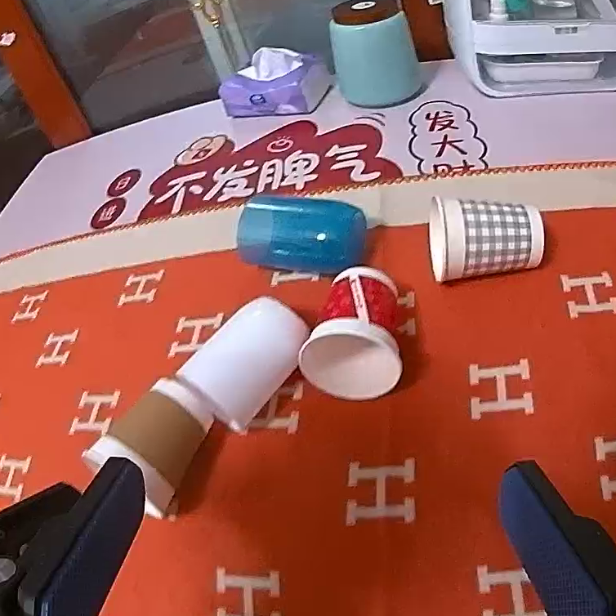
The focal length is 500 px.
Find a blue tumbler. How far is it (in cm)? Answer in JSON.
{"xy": [301, 234], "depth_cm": 43.8}
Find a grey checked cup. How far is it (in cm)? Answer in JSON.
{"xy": [484, 238], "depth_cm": 37.9}
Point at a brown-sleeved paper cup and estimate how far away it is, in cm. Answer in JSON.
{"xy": [158, 430], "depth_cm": 34.3}
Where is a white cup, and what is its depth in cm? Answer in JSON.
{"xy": [247, 362], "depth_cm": 36.7}
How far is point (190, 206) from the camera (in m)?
0.599
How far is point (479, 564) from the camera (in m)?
0.290
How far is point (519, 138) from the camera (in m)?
0.537
